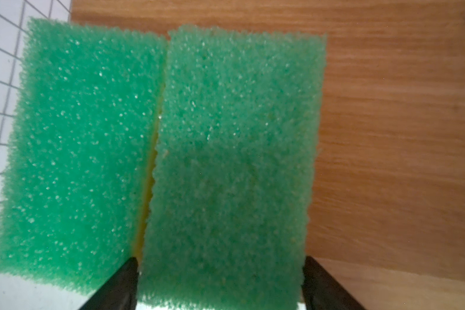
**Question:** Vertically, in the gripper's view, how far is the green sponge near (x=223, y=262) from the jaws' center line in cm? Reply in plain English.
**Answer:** In the gripper's frame, the green sponge near (x=223, y=262) sits relative to its pointing line, up or down, at 1.4 centimetres up.

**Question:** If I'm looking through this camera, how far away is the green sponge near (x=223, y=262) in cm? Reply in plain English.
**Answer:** The green sponge near (x=223, y=262) has a depth from the camera of 8.2 centimetres.

